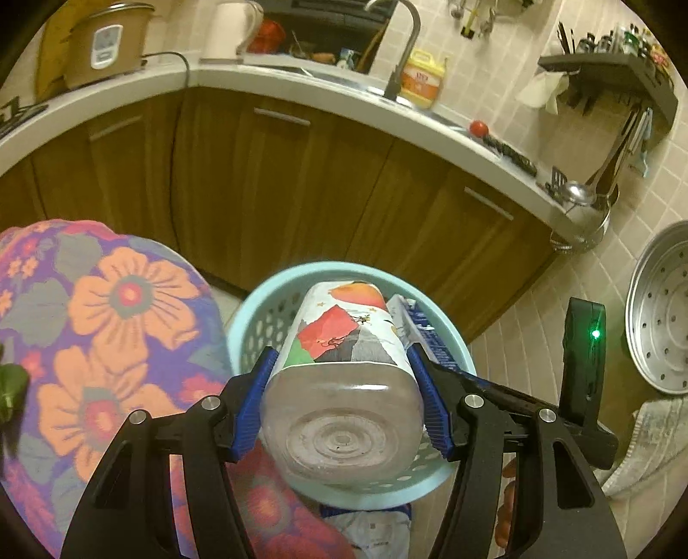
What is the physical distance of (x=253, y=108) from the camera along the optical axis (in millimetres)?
486

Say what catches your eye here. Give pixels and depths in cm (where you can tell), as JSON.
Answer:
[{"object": "wooden cabinets", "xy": [280, 181], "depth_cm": 60.9}, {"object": "clear plastic tea bottle", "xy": [344, 366]}, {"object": "pale blue perforated basket", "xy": [258, 318], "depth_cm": 25.6}]

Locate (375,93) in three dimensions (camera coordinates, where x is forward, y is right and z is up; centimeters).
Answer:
(71.6, 10.6, 64.2)

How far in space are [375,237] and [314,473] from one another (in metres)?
0.605

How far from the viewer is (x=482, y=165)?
449 millimetres

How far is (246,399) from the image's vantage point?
0.077m

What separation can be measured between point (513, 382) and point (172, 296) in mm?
728

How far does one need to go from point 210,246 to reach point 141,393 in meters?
0.810

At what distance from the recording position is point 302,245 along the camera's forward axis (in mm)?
731

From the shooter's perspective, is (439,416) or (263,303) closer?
(439,416)

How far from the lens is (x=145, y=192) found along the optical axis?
0.495 metres

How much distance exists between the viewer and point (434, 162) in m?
0.489

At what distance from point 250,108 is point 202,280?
501 millimetres

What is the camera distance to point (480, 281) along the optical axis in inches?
25.85

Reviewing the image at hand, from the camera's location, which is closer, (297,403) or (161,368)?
(297,403)

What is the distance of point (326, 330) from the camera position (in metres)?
0.112

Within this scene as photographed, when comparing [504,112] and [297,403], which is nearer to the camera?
[297,403]

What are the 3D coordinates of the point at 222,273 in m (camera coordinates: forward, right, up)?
(0.905, -0.450, 0.042)
